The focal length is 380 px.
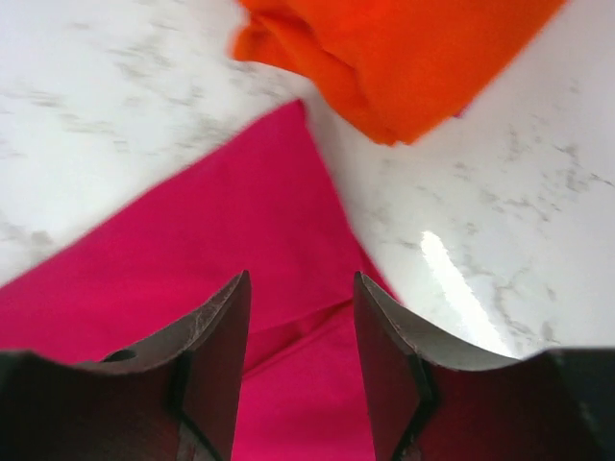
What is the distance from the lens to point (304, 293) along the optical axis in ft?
0.712

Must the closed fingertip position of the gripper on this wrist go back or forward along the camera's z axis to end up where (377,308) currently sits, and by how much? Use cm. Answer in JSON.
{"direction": "back", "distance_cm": 4.5}

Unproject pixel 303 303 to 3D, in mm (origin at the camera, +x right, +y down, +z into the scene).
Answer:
(-1, 41, 216)

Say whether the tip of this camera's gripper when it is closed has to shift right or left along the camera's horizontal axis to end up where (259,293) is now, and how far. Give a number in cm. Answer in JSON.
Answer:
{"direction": "left", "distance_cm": 2.5}

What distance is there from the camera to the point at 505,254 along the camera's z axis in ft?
0.668

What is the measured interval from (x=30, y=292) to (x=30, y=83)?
0.487 feet

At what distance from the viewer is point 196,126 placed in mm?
237

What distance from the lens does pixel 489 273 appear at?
206 mm

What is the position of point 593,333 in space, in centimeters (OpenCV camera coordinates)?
(15.2, 5.4, 19.7)

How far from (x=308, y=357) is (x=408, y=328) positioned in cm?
14.7

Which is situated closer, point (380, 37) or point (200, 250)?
point (380, 37)

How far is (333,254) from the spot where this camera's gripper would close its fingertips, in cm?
7.0

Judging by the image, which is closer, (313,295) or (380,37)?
(380,37)

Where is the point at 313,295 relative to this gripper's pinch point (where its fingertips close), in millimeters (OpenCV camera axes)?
(6, 16, 67)

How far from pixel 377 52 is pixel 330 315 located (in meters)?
0.140

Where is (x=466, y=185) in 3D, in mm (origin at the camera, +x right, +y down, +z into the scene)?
(88, -25, 206)

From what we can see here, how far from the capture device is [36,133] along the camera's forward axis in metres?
0.263

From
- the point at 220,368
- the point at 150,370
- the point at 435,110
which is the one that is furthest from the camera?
the point at 435,110

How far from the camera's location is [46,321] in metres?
0.264

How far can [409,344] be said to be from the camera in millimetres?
80

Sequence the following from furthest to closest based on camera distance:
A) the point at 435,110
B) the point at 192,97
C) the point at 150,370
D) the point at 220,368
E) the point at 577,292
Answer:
the point at 192,97, the point at 577,292, the point at 435,110, the point at 220,368, the point at 150,370

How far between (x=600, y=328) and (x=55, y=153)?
0.354 m

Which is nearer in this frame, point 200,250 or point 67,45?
point 200,250

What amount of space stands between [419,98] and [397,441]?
0.465 ft

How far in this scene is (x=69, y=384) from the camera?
0.133ft

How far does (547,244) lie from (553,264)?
0.037 feet

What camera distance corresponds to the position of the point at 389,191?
0.215 meters
